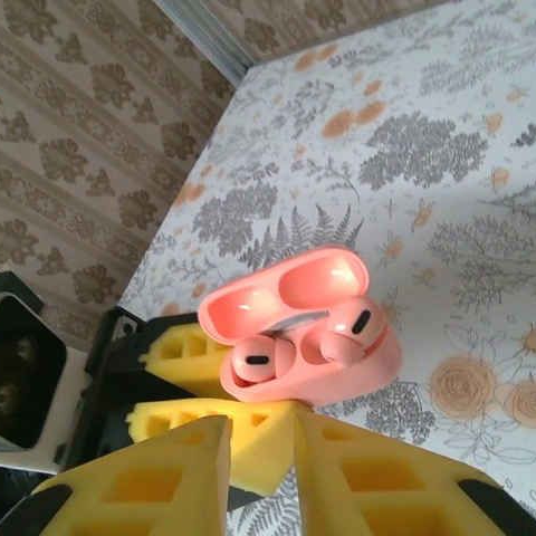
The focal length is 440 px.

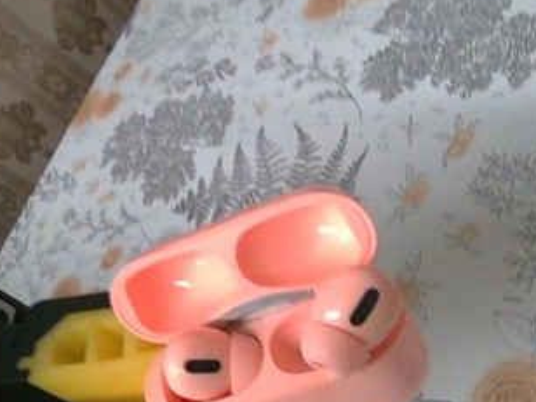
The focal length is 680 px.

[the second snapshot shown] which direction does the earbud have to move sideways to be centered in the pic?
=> left
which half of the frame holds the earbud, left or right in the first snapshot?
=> right
